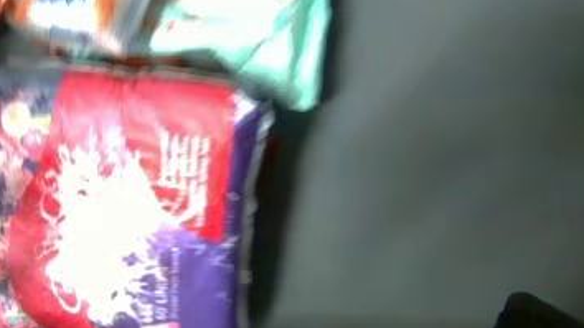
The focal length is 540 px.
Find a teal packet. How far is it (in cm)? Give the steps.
Location: (240, 7)
Endpoints: (152, 2), (326, 29)
Apparent size = √((326 − 152)² + (29 − 2)²) = 176 px
Real size ≈ 8.8 cm
Depth = focal length × real size / apparent size = 540 × 8.8 / 176 = 27.0 cm
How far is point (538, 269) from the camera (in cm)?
28.0
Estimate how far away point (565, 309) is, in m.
0.280
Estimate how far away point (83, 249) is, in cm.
23.5
